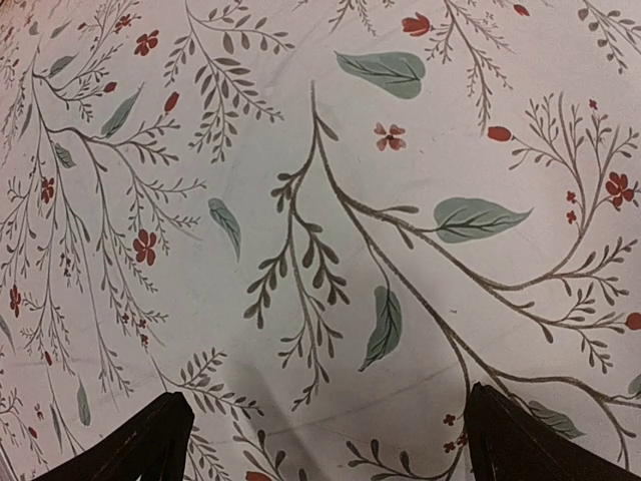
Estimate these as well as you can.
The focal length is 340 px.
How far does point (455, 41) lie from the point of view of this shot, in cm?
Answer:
10.6 cm.
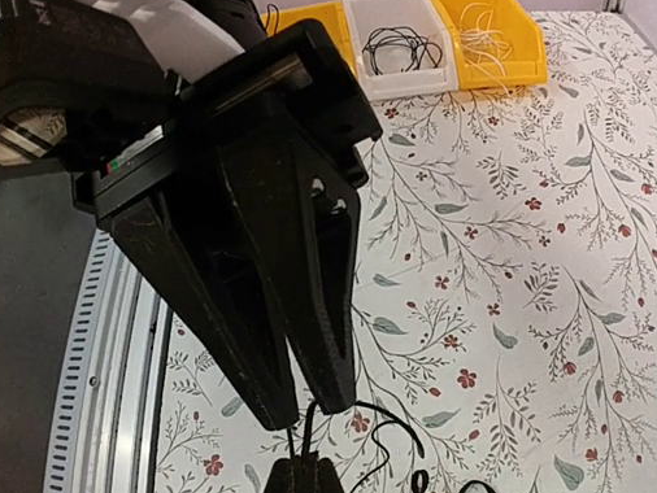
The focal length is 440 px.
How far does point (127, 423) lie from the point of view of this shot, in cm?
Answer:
36.9 cm.
